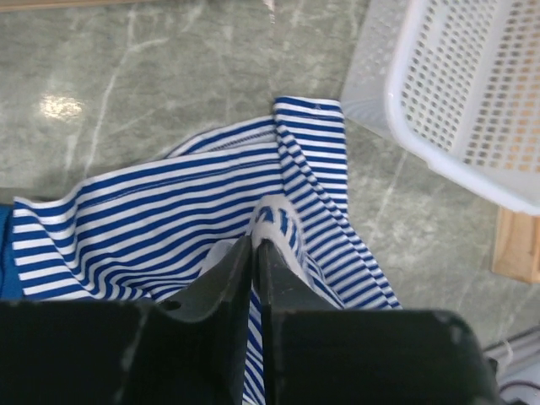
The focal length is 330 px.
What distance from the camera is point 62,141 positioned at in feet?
0.72

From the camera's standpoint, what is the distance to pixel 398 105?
21.4cm

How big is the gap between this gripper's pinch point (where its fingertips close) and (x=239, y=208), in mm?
132

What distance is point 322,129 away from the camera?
0.995 feet

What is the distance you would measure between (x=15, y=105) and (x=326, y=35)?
251mm

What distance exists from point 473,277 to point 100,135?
1.676 feet

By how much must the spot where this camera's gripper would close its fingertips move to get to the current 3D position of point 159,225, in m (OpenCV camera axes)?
(-0.074, -0.002, 0.092)

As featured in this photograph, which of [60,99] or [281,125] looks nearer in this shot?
[60,99]

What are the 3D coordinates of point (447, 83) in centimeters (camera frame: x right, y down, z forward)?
(20.6, -14.0, 37.8)

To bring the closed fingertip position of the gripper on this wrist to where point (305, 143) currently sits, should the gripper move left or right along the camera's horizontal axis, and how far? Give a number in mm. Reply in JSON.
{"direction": "right", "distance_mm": 38}

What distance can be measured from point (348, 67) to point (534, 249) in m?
0.37

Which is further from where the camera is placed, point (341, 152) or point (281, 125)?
point (341, 152)

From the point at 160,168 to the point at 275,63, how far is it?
134 millimetres

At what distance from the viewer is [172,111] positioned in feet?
0.82

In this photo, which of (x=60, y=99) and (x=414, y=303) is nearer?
(x=60, y=99)

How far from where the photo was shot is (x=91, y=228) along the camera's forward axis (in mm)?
214

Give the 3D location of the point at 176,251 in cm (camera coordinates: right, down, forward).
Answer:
(-6.9, 3.5, 24.7)

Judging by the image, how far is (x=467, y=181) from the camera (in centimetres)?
26.0

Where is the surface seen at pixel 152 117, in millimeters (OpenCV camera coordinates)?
(-86, -64, 244)

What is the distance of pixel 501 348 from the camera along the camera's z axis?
0.55 metres

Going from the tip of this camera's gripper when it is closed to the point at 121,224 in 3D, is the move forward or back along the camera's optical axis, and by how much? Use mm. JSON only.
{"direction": "forward", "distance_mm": 76}

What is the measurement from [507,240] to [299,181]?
372 mm

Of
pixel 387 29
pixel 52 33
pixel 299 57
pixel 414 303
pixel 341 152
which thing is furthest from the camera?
pixel 414 303

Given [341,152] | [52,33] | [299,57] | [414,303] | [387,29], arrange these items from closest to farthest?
[52,33] < [387,29] < [299,57] < [341,152] < [414,303]

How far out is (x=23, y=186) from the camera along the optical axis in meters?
0.21

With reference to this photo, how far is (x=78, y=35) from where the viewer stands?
0.21 metres

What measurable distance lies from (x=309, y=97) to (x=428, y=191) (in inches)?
8.00
